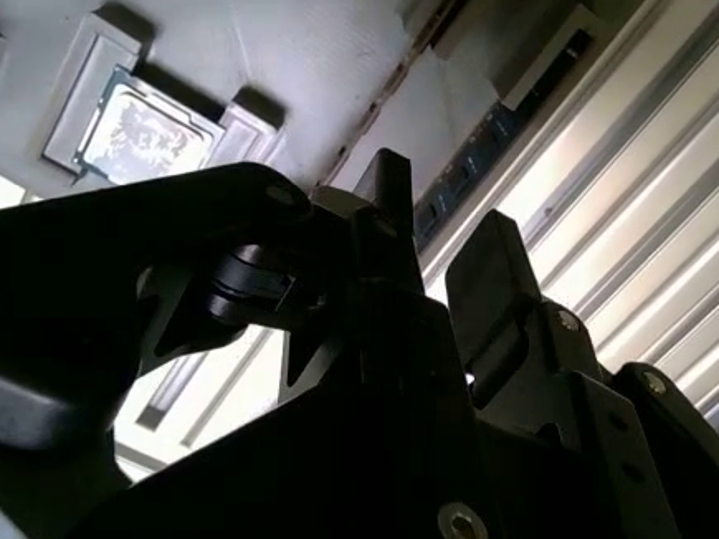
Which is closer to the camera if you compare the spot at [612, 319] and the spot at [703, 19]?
the spot at [703, 19]
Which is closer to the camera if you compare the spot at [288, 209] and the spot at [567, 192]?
the spot at [288, 209]
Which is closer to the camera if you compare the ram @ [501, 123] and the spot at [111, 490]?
the spot at [111, 490]
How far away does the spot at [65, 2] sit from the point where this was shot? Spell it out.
two hundred one millimetres
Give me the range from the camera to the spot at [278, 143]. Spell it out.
two hundred twenty-one millimetres
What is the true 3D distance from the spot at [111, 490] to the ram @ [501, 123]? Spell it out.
one hundred sixty-seven millimetres
